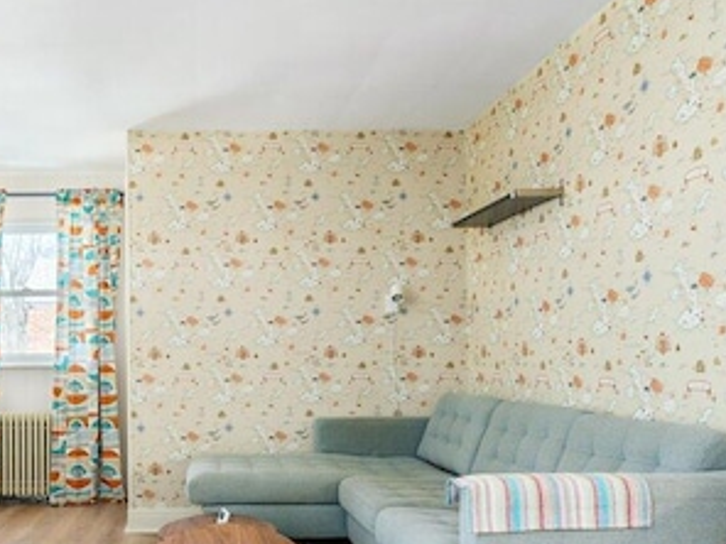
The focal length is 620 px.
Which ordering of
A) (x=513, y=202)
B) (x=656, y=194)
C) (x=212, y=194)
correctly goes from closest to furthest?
(x=656, y=194) → (x=513, y=202) → (x=212, y=194)

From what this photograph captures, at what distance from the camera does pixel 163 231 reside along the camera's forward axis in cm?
394

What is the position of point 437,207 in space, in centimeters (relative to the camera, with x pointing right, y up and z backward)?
(42, 39, -442)

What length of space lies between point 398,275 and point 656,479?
7.83ft

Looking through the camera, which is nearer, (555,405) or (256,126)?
(555,405)

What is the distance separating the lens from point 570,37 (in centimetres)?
340

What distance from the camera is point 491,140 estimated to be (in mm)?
4144

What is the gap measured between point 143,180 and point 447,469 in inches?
101

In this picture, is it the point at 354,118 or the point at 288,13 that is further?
the point at 354,118

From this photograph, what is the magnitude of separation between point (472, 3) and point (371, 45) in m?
0.46

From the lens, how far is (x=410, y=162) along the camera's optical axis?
442 cm

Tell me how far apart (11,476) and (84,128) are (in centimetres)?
262

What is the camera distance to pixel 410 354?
13.9 feet

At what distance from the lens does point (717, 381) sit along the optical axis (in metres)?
2.42

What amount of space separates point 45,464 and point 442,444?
9.46 feet

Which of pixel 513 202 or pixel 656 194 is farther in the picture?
pixel 513 202

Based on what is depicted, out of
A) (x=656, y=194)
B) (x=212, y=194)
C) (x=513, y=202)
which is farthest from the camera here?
(x=212, y=194)

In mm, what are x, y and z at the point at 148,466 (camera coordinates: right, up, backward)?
(-1371, -1251, -3679)

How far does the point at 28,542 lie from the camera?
317 cm

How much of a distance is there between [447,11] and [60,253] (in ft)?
10.3

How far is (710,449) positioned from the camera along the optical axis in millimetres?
2184

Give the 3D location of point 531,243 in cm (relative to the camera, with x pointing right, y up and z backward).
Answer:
(80, 11, -362)

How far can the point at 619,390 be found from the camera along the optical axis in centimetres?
287
